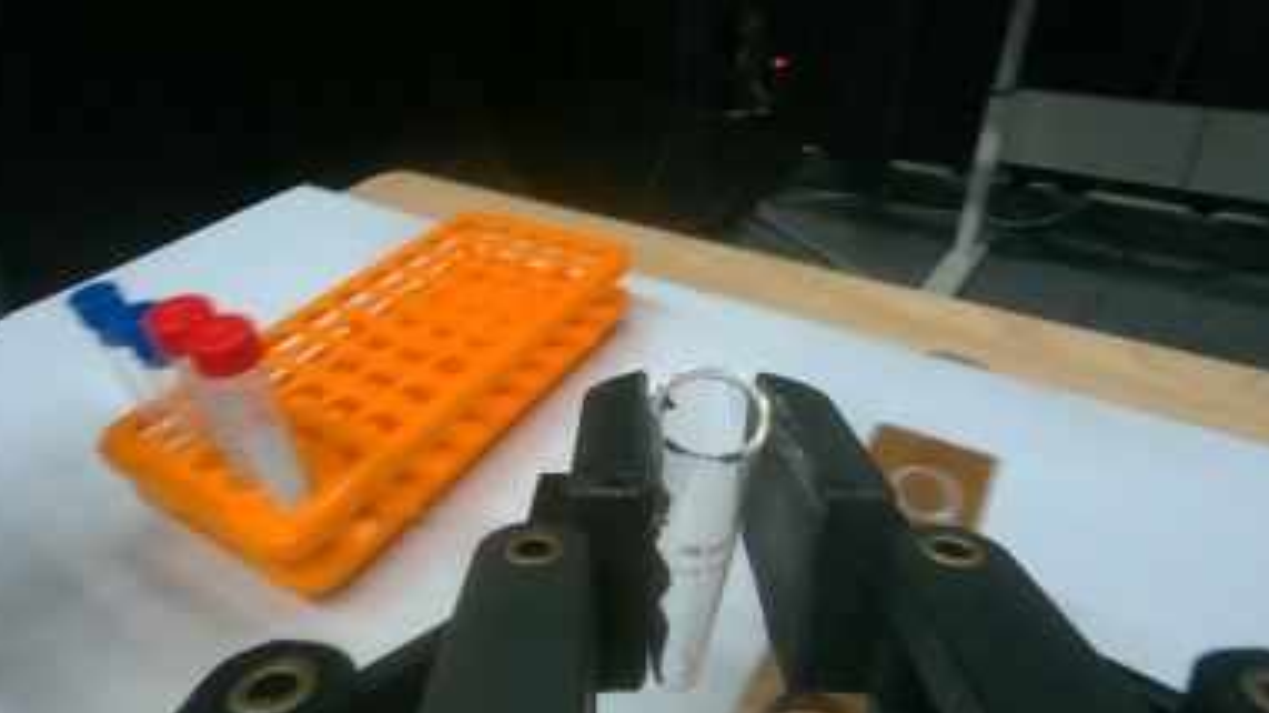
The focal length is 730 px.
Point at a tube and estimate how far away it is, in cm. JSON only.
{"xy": [711, 408], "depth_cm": 9.6}
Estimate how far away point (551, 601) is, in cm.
6.3
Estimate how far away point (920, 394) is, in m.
0.361
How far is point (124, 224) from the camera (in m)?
1.052
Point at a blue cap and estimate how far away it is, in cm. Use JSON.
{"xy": [98, 298], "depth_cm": 24.7}
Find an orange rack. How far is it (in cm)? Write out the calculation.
Position in the image: (421, 354)
Opposite edges: (191, 525), (626, 260)
Size in pixels = sqrt((626 - 191)^2 + (525 - 260)^2) = 509 px
Actual size ≈ 23.7 cm
Distance = focal length * actual size / size in pixels = 730 * 23.7 / 509 = 34.0 cm
